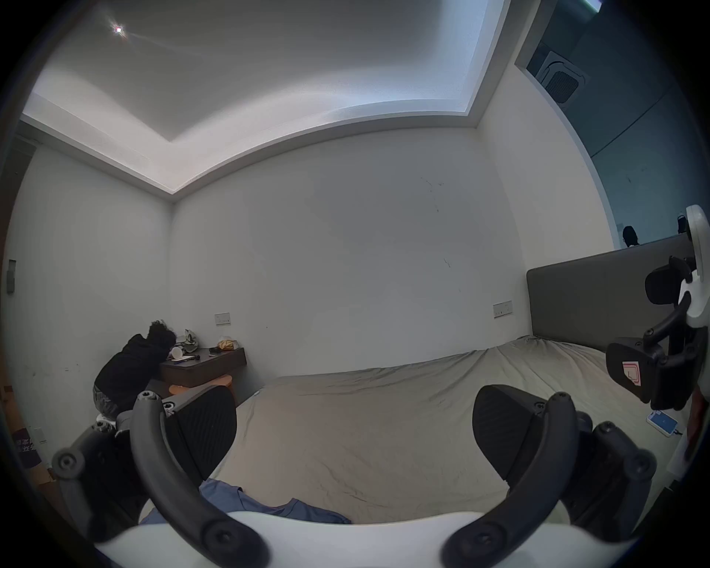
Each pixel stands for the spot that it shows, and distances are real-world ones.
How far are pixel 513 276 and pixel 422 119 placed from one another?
1.474 m

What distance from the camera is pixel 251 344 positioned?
4.886ft

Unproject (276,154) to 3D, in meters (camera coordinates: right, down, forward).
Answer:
(-0.699, -1.166, 1.554)

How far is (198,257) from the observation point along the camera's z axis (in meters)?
1.596

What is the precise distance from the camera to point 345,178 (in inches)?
58.45

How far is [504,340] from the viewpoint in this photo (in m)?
1.282

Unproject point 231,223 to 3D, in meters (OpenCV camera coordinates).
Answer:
(-1.069, -0.529, 1.568)

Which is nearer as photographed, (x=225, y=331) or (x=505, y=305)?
(x=505, y=305)

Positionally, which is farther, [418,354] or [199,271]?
[199,271]

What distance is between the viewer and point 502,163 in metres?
1.257

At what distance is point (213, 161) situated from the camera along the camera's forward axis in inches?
60.85

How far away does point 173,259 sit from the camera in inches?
64.79

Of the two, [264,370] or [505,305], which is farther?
[264,370]

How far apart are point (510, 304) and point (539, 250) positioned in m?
0.457

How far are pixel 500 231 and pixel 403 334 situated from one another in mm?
1085

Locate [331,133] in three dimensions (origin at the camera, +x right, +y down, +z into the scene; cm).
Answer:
(-20.2, -126.3, 144.9)

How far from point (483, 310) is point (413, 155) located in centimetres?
130.5

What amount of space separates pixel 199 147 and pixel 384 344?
2709mm

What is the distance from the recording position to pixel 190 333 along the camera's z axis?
1.419 m

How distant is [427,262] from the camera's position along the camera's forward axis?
1.385m

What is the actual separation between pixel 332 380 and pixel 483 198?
5.697 ft
